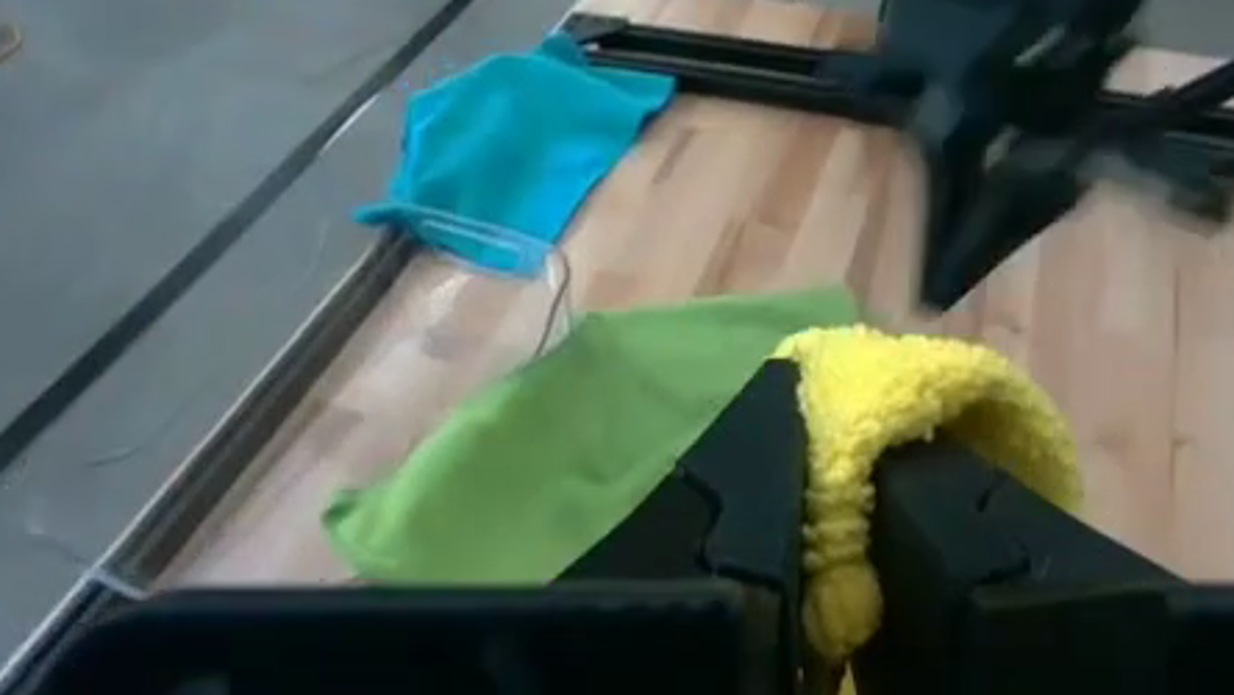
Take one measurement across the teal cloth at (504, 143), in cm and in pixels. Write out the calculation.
Real size ≈ 15.8 cm
Endpoints: (413, 100), (591, 185)
Apparent size = √((591 - 413)² + (185 - 100)²) = 197 px
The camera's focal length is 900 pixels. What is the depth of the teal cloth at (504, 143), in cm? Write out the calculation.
Depth = focal length · real size / apparent size = 900 · 15.8 / 197 = 72.2 cm
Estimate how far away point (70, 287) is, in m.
1.91
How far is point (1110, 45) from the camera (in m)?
0.36
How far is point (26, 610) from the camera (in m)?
1.40
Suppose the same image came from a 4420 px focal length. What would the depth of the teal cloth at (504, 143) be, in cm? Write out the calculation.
Depth = focal length · real size / apparent size = 4420 · 15.8 / 197 = 354.5 cm
